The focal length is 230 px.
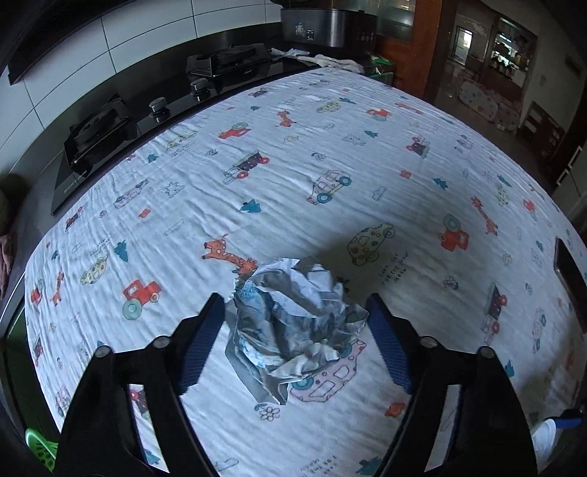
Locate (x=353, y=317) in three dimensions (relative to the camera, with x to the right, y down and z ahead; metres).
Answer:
(0.027, 0.037, 0.098)

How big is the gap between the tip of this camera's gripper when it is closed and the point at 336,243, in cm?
6.2

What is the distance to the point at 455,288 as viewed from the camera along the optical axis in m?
0.15

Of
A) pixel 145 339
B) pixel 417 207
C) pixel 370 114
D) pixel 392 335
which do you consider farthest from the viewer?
pixel 370 114

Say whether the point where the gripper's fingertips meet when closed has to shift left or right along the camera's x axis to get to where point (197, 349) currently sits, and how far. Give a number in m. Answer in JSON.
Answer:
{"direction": "left", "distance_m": 0.038}

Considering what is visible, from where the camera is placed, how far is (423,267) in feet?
0.53

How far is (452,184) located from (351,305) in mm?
211

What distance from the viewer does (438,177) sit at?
217 mm

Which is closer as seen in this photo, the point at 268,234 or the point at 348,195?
the point at 268,234

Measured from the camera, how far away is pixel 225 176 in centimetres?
22.1

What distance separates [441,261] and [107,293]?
302mm

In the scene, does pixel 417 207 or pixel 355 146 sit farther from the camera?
pixel 355 146

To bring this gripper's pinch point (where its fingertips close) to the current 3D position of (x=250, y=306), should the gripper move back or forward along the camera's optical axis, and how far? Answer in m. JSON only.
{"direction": "back", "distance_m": 0.035}

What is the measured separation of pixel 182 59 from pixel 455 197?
90.2cm

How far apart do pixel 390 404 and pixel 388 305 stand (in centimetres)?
7.3

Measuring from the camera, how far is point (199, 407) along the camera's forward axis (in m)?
0.11

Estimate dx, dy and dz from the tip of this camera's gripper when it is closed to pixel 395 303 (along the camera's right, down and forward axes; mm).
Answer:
(72, 13, 17)

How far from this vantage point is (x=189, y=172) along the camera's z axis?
0.23 meters

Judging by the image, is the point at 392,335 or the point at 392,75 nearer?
the point at 392,335

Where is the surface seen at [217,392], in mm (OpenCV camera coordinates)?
(-52, 103, 117)

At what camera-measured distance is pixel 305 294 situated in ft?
0.29

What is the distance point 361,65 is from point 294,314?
0.75m

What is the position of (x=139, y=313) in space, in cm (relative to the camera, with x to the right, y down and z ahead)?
(-12.8, 6.3, 14.5)

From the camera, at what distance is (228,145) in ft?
0.83

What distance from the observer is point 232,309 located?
109 mm

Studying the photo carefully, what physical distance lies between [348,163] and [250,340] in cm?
19.7

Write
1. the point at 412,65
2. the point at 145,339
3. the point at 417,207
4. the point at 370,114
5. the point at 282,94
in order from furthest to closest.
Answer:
the point at 412,65, the point at 282,94, the point at 370,114, the point at 417,207, the point at 145,339
